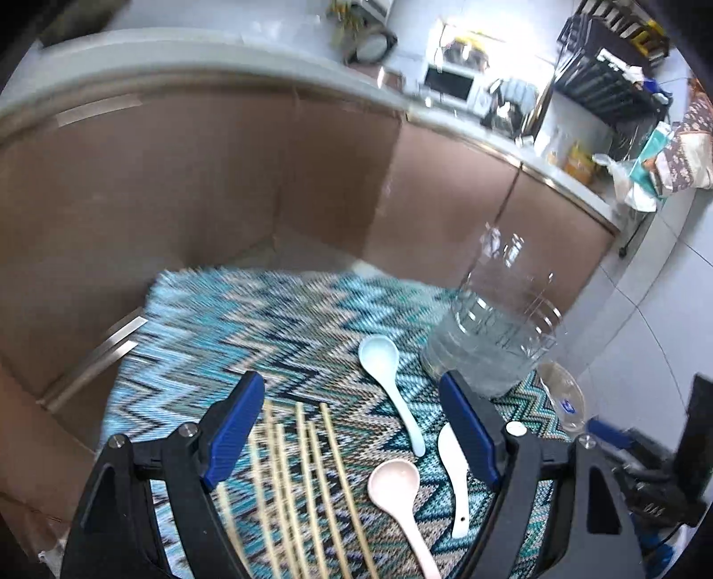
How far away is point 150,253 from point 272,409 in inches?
10.23

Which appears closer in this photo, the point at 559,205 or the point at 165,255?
the point at 165,255

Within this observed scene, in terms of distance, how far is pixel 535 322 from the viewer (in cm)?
28.1

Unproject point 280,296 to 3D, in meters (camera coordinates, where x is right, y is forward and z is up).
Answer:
(-0.099, 0.367, 0.005)

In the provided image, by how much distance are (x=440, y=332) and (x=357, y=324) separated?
11.0 cm

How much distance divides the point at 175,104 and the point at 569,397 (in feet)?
3.773

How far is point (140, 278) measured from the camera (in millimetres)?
289

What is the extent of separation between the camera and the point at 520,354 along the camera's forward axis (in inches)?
10.73

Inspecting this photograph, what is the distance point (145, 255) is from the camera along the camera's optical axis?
28.3 centimetres

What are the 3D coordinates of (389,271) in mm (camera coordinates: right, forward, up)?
(160, 1184, 122)

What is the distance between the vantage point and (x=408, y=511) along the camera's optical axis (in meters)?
0.194

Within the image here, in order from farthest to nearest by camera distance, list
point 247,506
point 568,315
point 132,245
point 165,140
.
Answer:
1. point 568,315
2. point 132,245
3. point 165,140
4. point 247,506

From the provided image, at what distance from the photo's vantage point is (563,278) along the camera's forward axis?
820 mm

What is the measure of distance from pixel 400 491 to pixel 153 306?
36.7 cm

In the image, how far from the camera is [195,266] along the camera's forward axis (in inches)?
15.21

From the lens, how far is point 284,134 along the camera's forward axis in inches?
15.85
